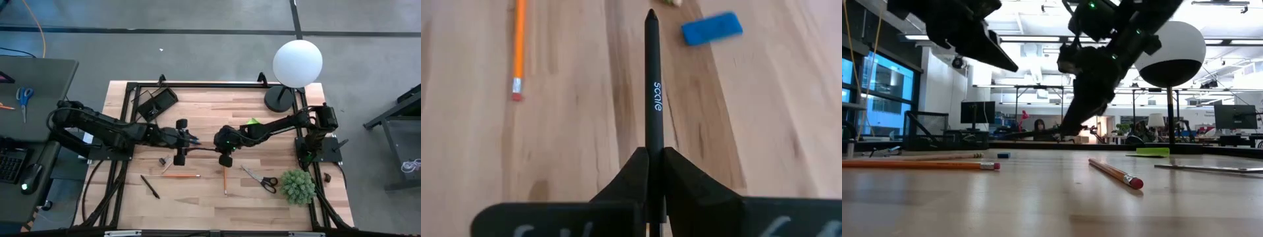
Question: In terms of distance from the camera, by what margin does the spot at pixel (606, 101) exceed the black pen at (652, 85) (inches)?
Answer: 2.7

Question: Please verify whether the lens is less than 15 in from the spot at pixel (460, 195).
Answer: Yes.

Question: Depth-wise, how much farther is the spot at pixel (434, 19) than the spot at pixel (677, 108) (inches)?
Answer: 2.4

